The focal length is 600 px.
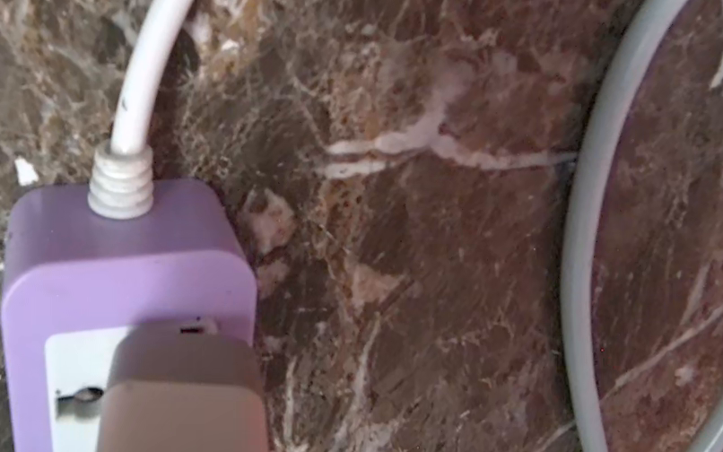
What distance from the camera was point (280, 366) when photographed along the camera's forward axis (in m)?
0.171

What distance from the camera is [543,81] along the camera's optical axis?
16.5cm

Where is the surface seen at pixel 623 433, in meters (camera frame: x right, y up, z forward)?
(0.082, -0.064, 0.248)

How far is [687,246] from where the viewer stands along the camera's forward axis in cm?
21.6

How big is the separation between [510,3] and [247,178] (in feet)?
0.230

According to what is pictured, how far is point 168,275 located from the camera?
10.7 cm

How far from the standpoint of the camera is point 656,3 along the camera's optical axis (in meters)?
0.163

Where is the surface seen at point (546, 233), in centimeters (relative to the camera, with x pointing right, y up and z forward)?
(4.6, -0.1, 19.0)

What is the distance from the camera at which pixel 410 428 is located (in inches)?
8.01

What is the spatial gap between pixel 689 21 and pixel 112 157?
0.144 m

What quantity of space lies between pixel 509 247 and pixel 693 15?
0.067 meters

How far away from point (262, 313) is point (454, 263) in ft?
0.177

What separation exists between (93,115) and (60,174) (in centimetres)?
1.5

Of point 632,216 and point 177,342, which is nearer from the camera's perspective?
point 177,342

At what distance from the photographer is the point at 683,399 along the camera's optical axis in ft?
0.828

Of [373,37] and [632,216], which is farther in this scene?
[632,216]

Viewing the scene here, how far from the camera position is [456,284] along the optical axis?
184 mm

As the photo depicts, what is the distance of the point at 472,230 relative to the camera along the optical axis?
178 millimetres

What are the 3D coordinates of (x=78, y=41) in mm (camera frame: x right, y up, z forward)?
(-56, 35, 109)

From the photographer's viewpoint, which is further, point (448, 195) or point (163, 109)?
point (448, 195)

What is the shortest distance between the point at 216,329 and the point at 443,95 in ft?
0.253

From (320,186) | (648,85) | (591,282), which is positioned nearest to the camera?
(320,186)

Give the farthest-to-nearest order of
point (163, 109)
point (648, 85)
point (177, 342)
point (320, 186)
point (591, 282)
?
point (591, 282)
point (648, 85)
point (320, 186)
point (163, 109)
point (177, 342)
